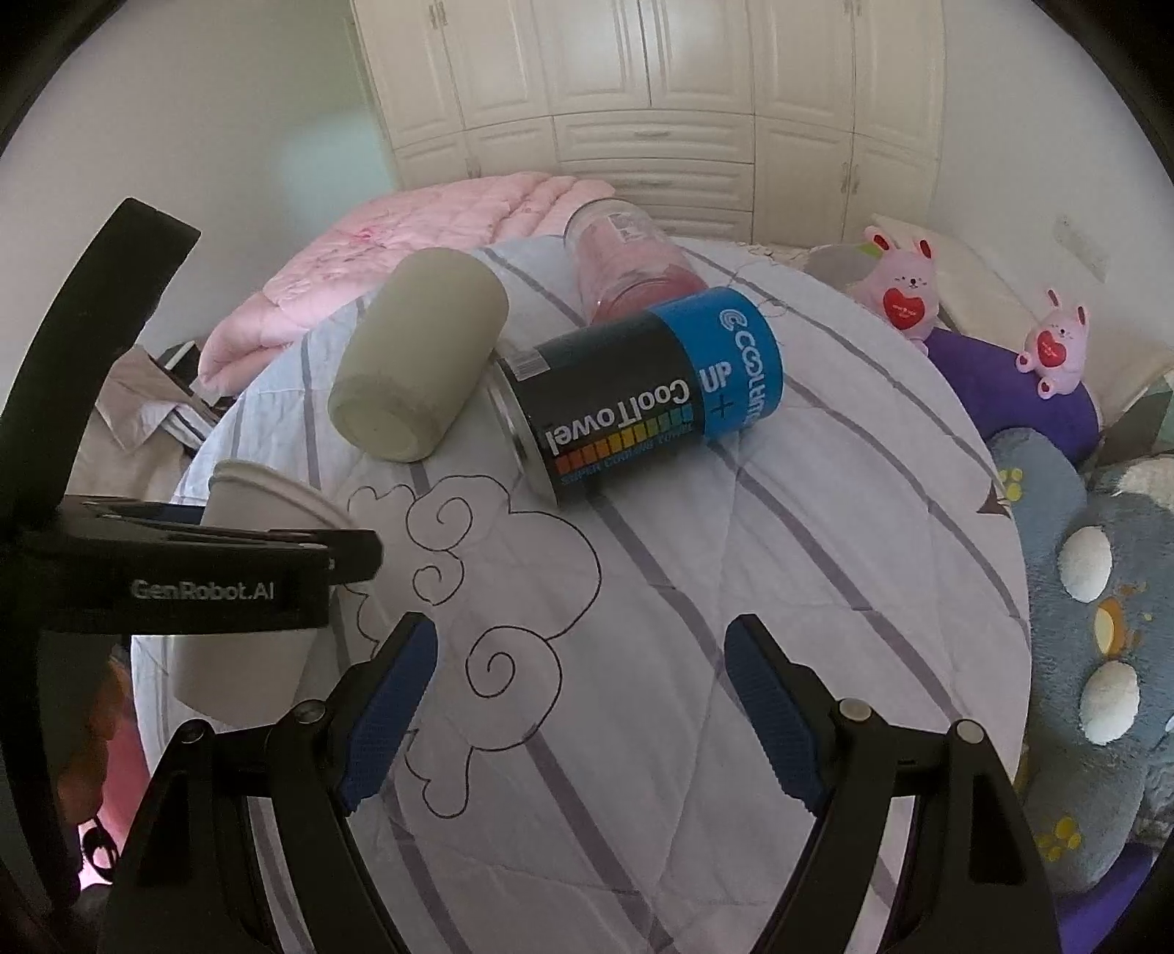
Input: After mirroring the image horizontally, which of the two has the smaller x coordinate, the white paper cup at <242, 680> or the can at <585, 402>?
Output: the can
Input: After a horizontal flip of this frame, like a selfie preview, where would the white paper cup at <242, 680> appear: right or left?
Output: right
